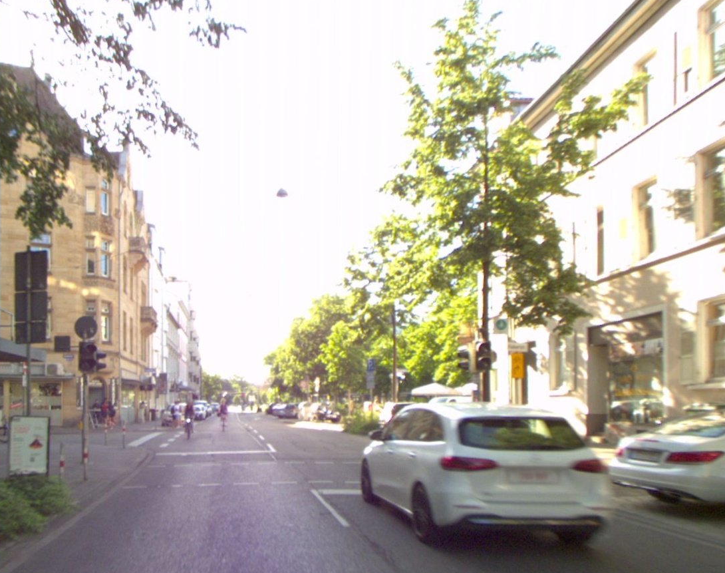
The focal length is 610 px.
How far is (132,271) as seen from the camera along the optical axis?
41385 mm

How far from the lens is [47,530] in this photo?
6910 mm

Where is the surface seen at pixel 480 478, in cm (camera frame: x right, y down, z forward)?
(96, 167, 539)

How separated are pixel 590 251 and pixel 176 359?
2340 inches

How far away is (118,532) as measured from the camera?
7040 mm

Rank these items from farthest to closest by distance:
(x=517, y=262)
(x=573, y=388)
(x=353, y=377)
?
(x=353, y=377)
(x=573, y=388)
(x=517, y=262)

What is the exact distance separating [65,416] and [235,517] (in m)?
28.6

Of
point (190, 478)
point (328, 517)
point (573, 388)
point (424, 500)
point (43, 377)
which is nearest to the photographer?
point (424, 500)

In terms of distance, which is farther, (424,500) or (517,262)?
(517,262)

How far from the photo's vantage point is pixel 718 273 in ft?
60.3

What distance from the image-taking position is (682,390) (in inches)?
750

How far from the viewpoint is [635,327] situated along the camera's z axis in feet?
71.3

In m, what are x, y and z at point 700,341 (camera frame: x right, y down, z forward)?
(8.62, 1.71, 18.68)

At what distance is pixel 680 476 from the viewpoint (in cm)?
844

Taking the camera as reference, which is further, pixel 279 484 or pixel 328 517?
pixel 279 484

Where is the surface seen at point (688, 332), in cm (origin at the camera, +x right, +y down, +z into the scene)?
(850, 152, 1910)

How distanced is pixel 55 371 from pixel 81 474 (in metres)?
22.4

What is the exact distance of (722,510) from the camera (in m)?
8.33

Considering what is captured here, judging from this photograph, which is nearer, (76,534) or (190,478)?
(76,534)

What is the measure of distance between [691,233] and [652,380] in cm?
497

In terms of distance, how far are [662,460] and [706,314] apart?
11234 millimetres

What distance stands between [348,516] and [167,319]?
5577 centimetres

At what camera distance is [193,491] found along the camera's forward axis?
417 inches
